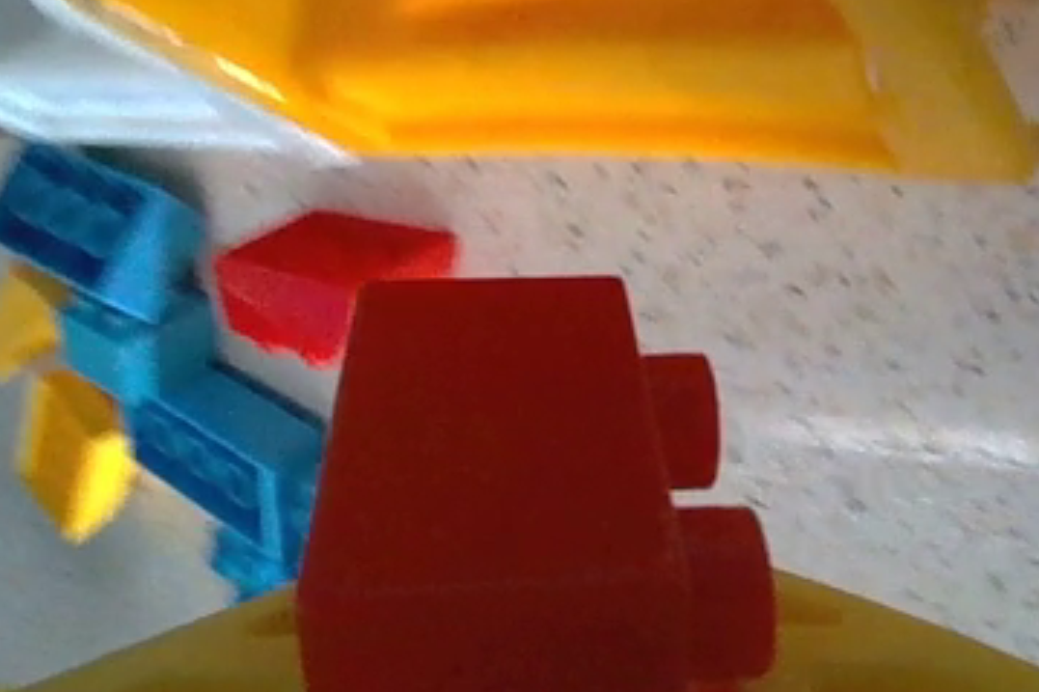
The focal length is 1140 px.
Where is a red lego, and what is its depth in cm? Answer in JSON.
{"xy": [533, 635], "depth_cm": 6.1}
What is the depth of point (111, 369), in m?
0.302
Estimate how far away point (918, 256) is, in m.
0.181
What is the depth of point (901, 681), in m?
0.070
